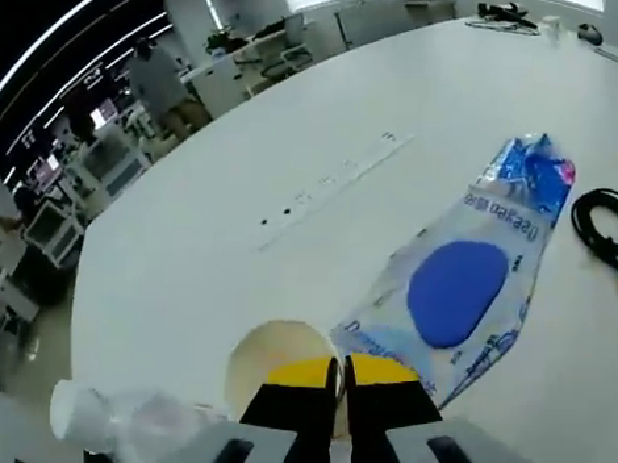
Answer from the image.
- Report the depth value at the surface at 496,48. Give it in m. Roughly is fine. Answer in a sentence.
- Measured from the camera, the surface at 496,48 is 0.59 m away.
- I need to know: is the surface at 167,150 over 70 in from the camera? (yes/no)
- yes
